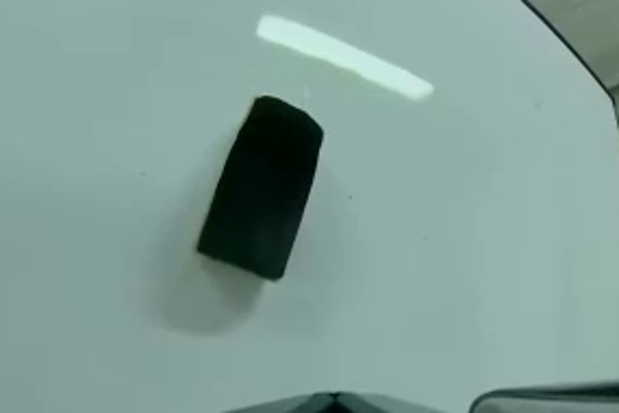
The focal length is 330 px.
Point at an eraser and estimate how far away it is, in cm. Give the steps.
Pixel: (261, 188)
Endpoints: (238, 265), (291, 104)
Apparent size = sqrt((291 - 238)^2 + (265 - 104)^2) = 169 px
True size ≈ 10.9 cm
Depth = focal length * true size / apparent size = 330 * 10.9 / 169 = 21.3 cm
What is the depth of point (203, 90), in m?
0.200
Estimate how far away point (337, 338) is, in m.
0.221
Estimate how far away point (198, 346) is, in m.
0.178
